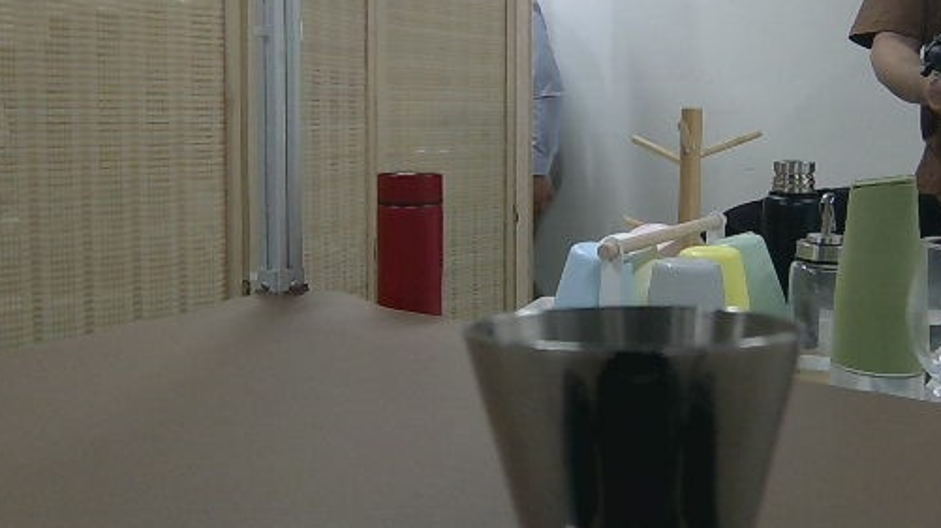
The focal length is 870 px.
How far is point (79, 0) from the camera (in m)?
1.16
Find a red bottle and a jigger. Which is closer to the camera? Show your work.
Red bottle: pixel (406, 194), depth ≈ 80.6 cm
Jigger: pixel (637, 414), depth ≈ 13.5 cm
Comparison: 13.5 < 80.6
Answer: jigger
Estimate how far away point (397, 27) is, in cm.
173.6
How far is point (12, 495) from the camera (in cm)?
40.6
